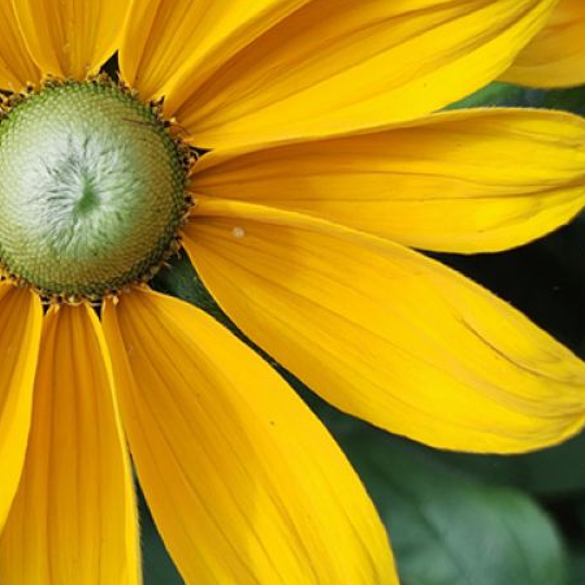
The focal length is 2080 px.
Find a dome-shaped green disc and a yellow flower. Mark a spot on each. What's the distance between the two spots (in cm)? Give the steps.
Dome-shaped green disc: pixel (78, 189), depth ~ 20.0 cm
Yellow flower: pixel (82, 170), depth ~ 20.1 cm
Difference in the image plane ~ 0.2 cm
Depth difference = 20.1 - 20.0 = 0.1 cm
Straight-line distance = sqrt(difference in the image plane**2 + depth difference**2) = sqrt(0.2**2 + 0.1**2) = 0.2 cm
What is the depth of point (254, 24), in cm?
19.7
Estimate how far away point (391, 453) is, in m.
0.270
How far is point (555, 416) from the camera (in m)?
0.189
